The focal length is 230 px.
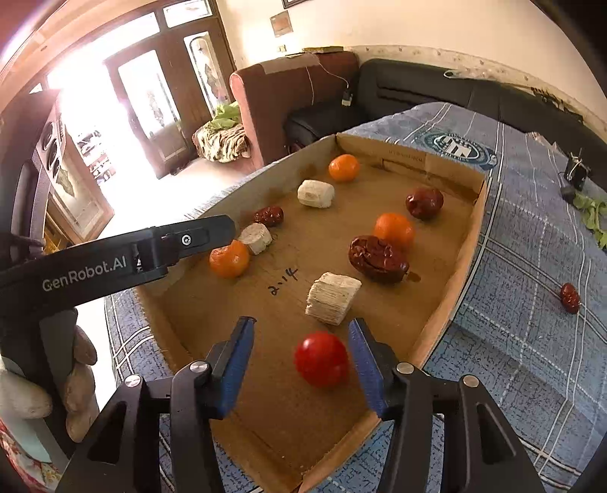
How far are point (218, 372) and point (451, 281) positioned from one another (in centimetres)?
15.4

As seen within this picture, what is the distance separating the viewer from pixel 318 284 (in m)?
0.138

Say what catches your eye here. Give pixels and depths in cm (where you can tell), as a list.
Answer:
- shallow cardboard tray [444, 300]
- red date [570, 298]
- red tomato [321, 358]: 10.8 cm
- pale chunk [333, 298]: 13.2 cm
- free orange [230, 259]: 17.6 cm

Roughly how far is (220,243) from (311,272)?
7.7 cm

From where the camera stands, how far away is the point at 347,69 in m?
1.226

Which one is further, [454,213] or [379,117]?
[379,117]

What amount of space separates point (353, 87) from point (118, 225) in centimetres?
264.4

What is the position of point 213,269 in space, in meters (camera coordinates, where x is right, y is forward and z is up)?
(-0.070, 0.180, -0.006)

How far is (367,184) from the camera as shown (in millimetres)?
245

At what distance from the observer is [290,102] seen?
124.0 cm

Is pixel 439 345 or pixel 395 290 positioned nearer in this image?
pixel 439 345

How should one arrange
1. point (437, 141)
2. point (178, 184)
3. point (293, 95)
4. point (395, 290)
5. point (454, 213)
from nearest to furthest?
point (395, 290)
point (454, 213)
point (437, 141)
point (293, 95)
point (178, 184)

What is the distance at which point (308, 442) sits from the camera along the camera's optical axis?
0.103 meters

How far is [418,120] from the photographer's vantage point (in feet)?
1.217

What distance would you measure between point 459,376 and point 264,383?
128mm

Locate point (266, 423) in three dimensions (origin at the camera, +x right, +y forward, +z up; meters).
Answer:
(-0.020, 0.114, -0.096)

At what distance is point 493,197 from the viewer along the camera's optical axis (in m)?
0.190

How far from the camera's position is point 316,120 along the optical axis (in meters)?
1.198
